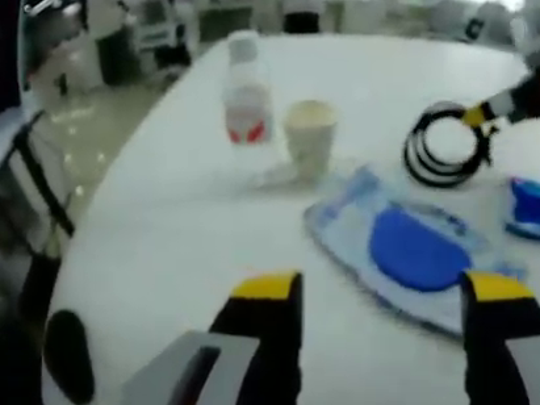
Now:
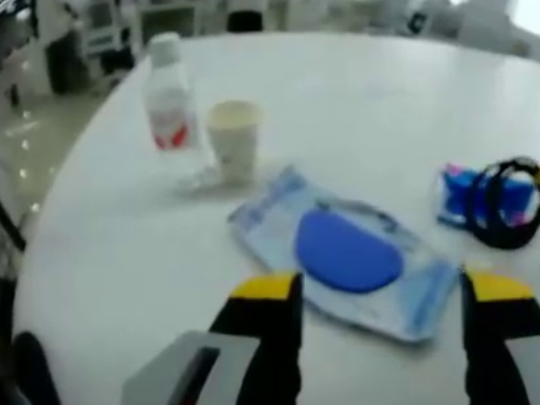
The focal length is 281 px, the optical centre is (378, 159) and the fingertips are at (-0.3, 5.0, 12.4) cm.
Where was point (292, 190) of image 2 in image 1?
[366, 189]
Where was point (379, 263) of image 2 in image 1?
[449, 264]
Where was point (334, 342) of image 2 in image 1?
[403, 339]
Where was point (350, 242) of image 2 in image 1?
[421, 242]
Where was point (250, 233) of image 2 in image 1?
[326, 229]
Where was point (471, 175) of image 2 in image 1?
[535, 185]
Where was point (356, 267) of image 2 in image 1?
[427, 267]
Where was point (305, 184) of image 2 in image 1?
[378, 185]
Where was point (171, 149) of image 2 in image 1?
[246, 143]
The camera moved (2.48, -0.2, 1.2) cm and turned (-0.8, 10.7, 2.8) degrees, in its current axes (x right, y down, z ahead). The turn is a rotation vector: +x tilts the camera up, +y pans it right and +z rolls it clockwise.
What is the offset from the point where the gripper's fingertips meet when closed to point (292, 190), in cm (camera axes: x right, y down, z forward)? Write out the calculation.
In image 1: (366, 189)
Lens distortion: too large to triangulate
Depth by eye ≈ 29.4 cm
Right of the camera ≈ -9.4 cm
Down from the camera ≈ 3.3 cm
Offset = (right, down, depth) − fingertips = (-9.4, 3.3, 29.4) − (-0.3, 5.0, 12.4) = (-9.1, -1.7, 17.0) cm
Between the fingers? no
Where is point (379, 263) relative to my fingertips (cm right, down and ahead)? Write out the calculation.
In image 1: (449, 264)
Lens distortion: too large to triangulate
Depth by eye ≈ 24.5 cm
Right of the camera ≈ 0.1 cm
Down from the camera ≈ 9.5 cm
Offset = (right, down, depth) − fingertips = (0.1, 9.5, 24.5) − (-0.3, 5.0, 12.4) = (0.4, 4.5, 12.1) cm
Between the fingers? no
